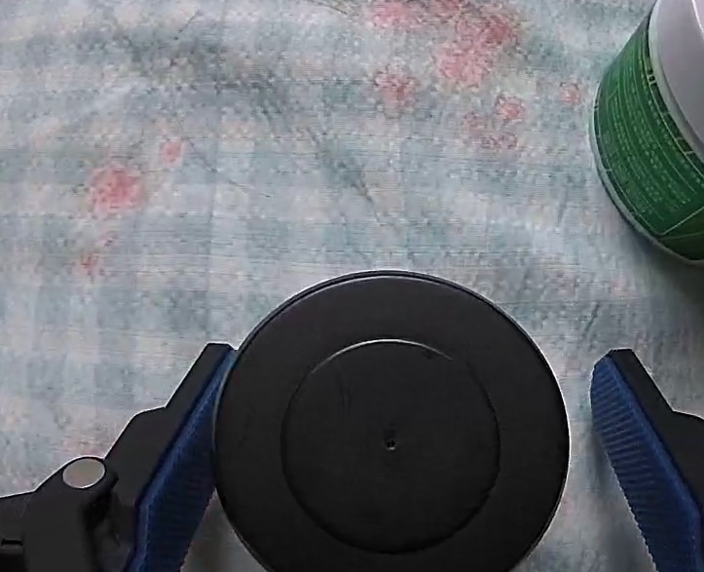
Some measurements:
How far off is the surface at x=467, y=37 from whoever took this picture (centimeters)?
14.4 cm
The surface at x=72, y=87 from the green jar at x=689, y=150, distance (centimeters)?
15.1 cm
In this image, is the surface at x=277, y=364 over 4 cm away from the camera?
yes
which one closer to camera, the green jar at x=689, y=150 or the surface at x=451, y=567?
the surface at x=451, y=567
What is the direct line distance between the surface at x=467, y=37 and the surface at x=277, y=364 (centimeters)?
10.2 cm
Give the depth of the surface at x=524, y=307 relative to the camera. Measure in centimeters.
12.7 cm
